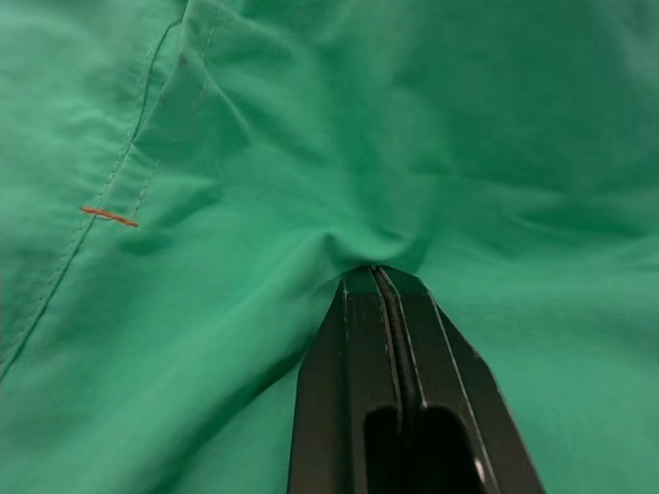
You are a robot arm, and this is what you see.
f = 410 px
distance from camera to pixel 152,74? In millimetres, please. 94
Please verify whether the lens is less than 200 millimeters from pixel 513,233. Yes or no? yes
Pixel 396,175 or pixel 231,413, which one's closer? pixel 231,413
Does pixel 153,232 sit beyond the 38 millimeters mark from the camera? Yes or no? yes
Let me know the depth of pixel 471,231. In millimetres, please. 99
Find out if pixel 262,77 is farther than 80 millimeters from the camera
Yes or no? yes
